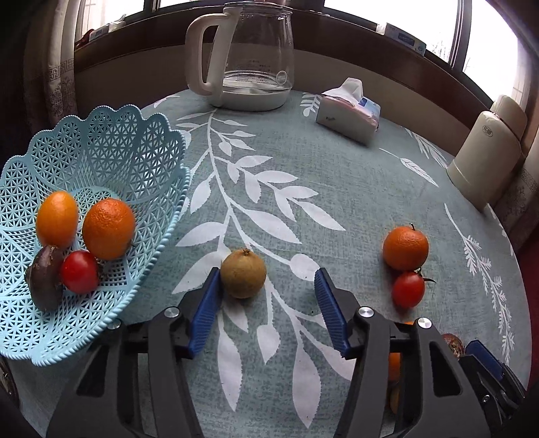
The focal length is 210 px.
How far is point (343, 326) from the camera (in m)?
0.071
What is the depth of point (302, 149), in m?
0.223
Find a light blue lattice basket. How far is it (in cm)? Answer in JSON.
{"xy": [117, 154], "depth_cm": 14.8}
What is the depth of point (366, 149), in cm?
25.8
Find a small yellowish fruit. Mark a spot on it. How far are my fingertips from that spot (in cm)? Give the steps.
Where the fingertips would meet: at (267, 275), depth ≈ 13.1 cm
Small yellowish fruit: at (242, 270), depth ≈ 10.4 cm
Forward = object depth - fingertip depth = 10.4 - 13.1 = -2.7 cm
Right of the fingertips ≈ -1.3 cm
Down from the fingertips ≈ -1.0 cm
Straight-line distance = √(forward² + right² + down²) = √((-2.7)² + (-1.3)² + (-1.0)²) = 3.2 cm
